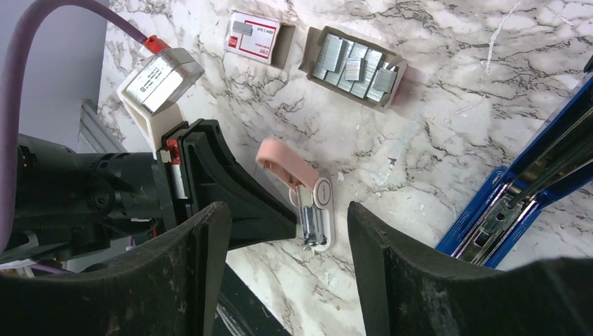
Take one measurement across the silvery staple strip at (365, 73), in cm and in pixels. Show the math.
Physical size ≈ 3.4 cm
Opposite edges: (356, 95), (376, 50)
Size in the image = sqrt((376 - 356)^2 + (95 - 50)^2) = 49 px
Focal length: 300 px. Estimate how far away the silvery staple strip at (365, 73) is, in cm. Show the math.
Distance from the camera = focal length * physical size / size in the image = 300 * 3.4 / 49 = 20.8 cm
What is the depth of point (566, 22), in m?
0.160
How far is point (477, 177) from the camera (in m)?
0.193
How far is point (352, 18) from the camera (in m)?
0.233
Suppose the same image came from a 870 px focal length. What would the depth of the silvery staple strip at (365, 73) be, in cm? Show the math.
Distance from the camera = focal length * physical size / size in the image = 870 * 3.4 / 49 = 60.4 cm
